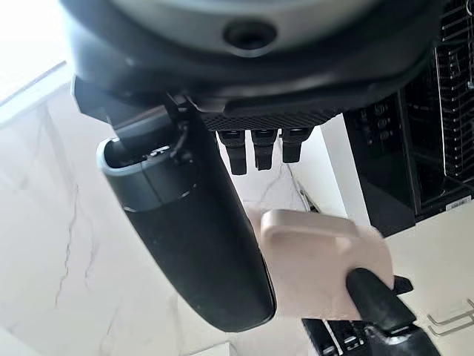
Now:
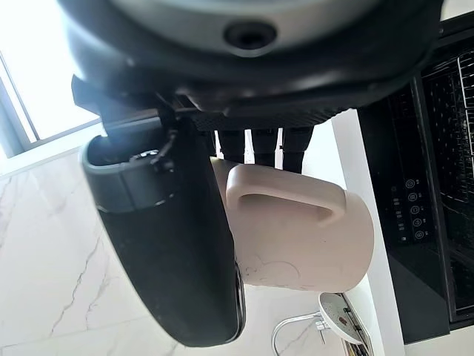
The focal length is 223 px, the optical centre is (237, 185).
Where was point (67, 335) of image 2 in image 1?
[71, 302]
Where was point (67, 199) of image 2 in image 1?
[28, 173]
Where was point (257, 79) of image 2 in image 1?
on the gripper
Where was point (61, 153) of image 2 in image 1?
[6, 123]
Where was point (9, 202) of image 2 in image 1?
out of view
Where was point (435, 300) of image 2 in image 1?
[402, 201]
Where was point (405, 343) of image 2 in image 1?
hidden
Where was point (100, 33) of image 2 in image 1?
on the gripper
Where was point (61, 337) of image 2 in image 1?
[66, 305]
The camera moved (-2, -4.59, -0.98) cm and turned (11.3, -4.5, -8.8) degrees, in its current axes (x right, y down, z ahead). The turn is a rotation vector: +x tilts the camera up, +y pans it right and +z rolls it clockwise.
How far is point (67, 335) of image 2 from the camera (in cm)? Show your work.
Match in image 1: (71, 302)
Lens distortion: small
With the camera's turn undone = (71, 302) rotated by (-11.3, 4.5, 8.8) degrees = (59, 327)
Disparity in x = 59 - 67 = -8 px, too small to triangulate
Depth ≈ 97.0 cm
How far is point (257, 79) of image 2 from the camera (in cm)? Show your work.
Match in image 1: it moves with the camera, so can't triangulate
Depth ≈ 5.0 cm
